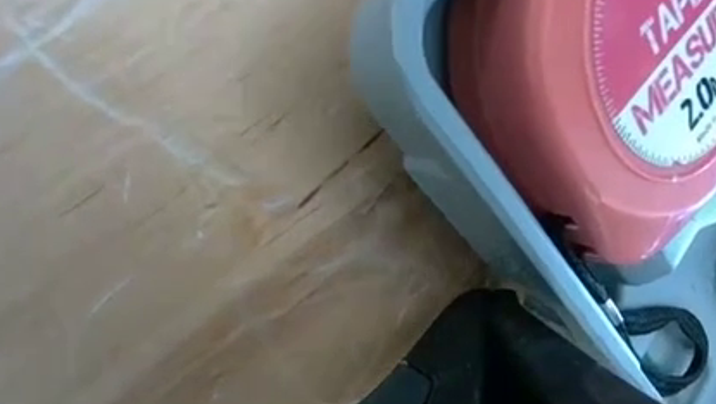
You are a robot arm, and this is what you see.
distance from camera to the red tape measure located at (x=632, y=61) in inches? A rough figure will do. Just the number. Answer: 3
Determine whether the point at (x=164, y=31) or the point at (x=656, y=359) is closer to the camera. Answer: point at (x=164, y=31)
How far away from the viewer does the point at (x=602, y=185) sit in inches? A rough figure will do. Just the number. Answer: 3
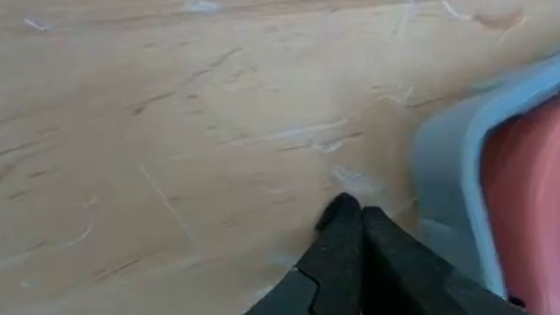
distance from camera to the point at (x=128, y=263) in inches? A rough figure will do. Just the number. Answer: 3
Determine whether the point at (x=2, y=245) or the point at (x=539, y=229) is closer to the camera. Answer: point at (x=2, y=245)
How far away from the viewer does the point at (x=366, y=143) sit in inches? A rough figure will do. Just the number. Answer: 4
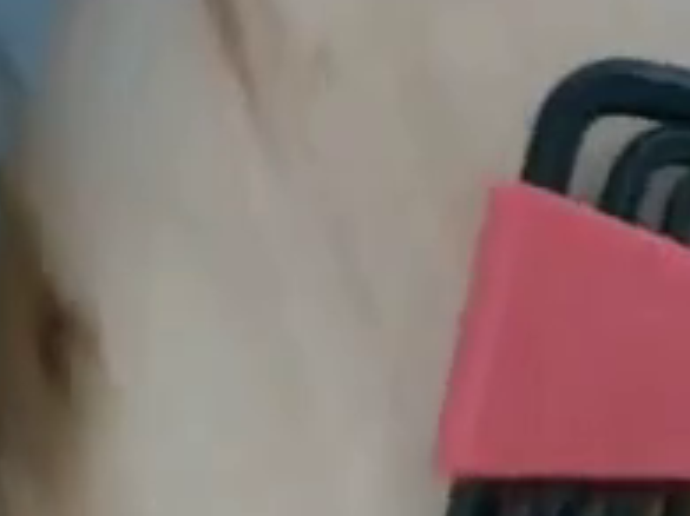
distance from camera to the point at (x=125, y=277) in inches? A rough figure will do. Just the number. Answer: 4
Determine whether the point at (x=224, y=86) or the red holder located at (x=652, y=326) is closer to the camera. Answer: red holder located at (x=652, y=326)
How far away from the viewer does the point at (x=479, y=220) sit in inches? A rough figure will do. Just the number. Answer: 4
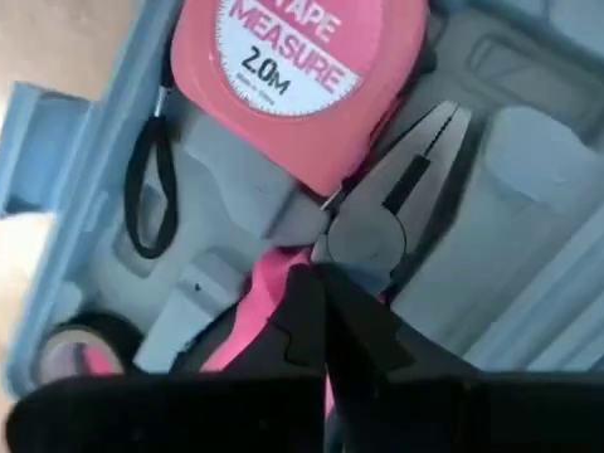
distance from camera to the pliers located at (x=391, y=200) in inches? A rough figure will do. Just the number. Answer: 4
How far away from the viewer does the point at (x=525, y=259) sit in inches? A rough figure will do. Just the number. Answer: 4
